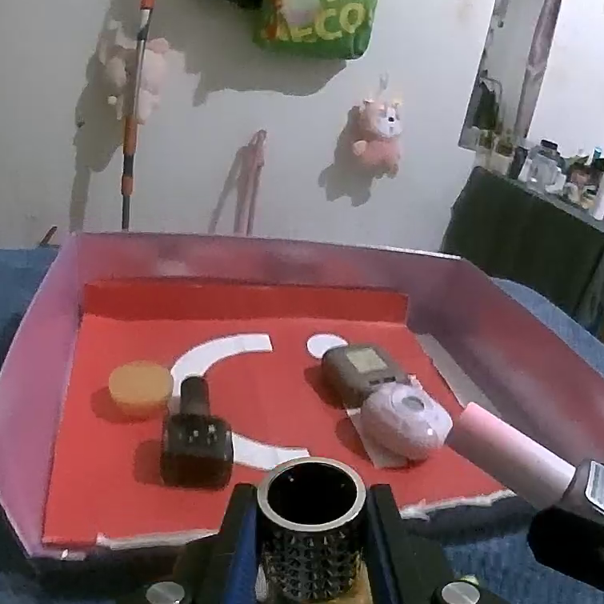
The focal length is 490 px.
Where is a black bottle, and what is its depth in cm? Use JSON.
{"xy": [195, 441], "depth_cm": 22.7}
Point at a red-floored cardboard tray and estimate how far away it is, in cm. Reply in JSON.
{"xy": [538, 335], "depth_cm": 32.1}
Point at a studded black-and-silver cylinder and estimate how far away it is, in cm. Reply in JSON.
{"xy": [310, 539], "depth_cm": 10.5}
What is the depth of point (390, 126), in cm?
134.1
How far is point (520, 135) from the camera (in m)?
1.558
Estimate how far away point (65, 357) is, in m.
0.276
